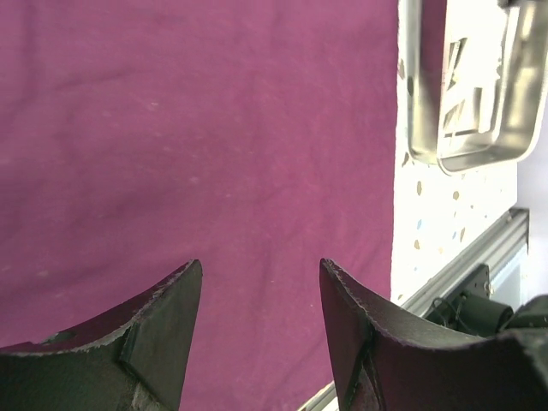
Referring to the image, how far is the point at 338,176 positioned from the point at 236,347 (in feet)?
0.56

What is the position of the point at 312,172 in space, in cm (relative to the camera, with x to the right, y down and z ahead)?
(2.9, -3.1, 28.7)

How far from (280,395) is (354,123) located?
0.838 ft

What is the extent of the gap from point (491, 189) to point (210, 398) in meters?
0.51

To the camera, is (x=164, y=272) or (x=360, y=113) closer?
(x=164, y=272)

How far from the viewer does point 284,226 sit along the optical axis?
0.28 meters

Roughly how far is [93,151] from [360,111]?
231mm

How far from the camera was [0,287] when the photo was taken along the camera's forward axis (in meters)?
0.17

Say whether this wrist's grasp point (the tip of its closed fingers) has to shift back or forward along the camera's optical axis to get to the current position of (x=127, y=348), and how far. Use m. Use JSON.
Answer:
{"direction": "back", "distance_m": 0.076}

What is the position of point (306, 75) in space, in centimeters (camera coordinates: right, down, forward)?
(2.2, -10.8, 27.1)

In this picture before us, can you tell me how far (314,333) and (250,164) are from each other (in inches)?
6.75

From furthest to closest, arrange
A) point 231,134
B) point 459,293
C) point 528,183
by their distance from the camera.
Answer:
point 528,183 > point 459,293 > point 231,134

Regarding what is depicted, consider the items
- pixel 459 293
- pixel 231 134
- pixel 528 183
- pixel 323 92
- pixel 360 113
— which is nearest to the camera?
pixel 231 134

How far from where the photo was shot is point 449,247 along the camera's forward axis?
18.40 inches

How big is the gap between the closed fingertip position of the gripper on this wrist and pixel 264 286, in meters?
0.13

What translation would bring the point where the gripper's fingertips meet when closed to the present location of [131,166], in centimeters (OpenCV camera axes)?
(-8.0, -4.9, 5.0)

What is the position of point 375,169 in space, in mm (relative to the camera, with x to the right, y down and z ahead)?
(98, -39, 340)

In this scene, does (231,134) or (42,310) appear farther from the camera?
(231,134)

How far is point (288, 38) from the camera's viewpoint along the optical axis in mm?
256

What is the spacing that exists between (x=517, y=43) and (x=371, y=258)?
11.91 inches

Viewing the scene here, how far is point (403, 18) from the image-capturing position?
0.34 metres

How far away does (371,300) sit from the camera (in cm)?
9.5

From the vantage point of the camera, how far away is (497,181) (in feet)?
1.78

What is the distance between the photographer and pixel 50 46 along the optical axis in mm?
167

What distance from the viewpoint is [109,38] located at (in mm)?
183

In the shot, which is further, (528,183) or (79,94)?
(528,183)

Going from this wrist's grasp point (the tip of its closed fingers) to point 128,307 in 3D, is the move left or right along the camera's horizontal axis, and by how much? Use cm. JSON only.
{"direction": "left", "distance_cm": 3.3}
